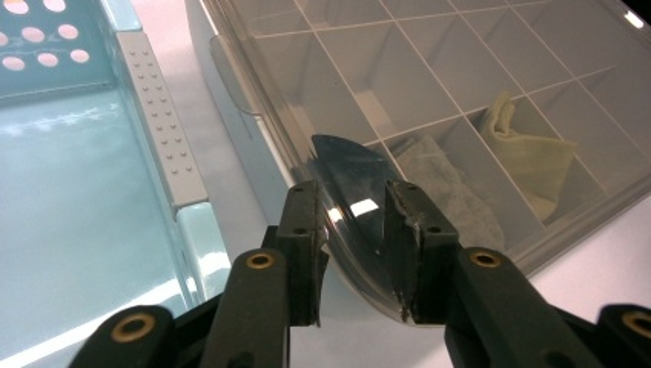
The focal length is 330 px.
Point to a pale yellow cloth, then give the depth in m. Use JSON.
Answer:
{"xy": [528, 154], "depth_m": 0.192}

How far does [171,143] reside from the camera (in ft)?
0.365

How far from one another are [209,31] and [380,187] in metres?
0.107

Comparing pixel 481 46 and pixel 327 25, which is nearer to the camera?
pixel 327 25

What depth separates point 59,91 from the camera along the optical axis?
195 mm

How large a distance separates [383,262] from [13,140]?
0.206 metres

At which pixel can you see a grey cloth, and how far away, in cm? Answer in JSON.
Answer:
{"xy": [453, 192], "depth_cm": 17.0}

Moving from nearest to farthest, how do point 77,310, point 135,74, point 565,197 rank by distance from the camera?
point 135,74
point 77,310
point 565,197

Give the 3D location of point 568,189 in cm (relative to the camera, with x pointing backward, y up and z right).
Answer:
(-20.0, -0.3, 14.7)

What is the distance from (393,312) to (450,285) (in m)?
0.021

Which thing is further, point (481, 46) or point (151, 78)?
point (481, 46)

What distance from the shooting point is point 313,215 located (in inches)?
3.28

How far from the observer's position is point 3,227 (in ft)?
0.518

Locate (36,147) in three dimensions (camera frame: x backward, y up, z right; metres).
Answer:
(-0.178, 0.019, -0.156)

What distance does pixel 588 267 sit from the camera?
0.240m

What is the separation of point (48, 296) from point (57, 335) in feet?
0.059

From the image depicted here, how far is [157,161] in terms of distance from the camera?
112 mm

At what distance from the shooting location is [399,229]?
85 mm

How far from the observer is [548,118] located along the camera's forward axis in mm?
233
